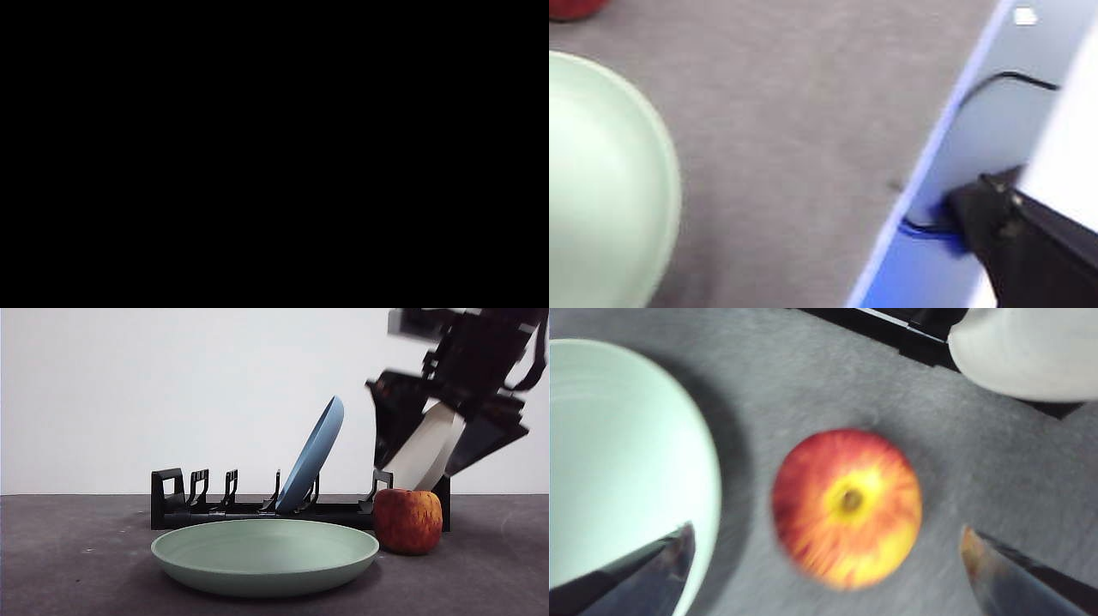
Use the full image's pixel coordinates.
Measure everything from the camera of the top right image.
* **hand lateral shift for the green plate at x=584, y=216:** 8.8cm left.
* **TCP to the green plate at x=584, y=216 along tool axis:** 23.9cm.
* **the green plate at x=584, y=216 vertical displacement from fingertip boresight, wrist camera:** 15.7cm down.
